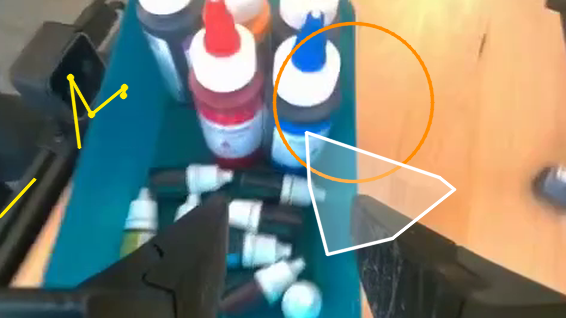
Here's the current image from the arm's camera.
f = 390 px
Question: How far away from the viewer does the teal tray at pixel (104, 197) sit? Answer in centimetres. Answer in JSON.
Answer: {"answer_cm": 18.0}

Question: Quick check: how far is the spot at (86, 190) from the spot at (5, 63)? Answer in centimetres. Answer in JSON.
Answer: {"answer_cm": 146.7}

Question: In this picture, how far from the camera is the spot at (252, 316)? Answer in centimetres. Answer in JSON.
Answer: {"answer_cm": 19.7}

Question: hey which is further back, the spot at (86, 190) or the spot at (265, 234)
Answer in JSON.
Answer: {"answer": "spot at (265, 234)"}

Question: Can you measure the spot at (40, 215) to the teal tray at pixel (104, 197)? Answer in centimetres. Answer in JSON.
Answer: {"answer_cm": 7.8}

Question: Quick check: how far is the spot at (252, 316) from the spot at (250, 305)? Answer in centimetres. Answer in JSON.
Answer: {"answer_cm": 0.9}

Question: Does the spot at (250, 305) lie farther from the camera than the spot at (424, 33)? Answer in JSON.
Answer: {"answer": false}

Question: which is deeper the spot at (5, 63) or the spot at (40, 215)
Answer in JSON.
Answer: {"answer": "spot at (5, 63)"}

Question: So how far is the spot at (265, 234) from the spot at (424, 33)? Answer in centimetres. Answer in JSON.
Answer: {"answer_cm": 19.7}

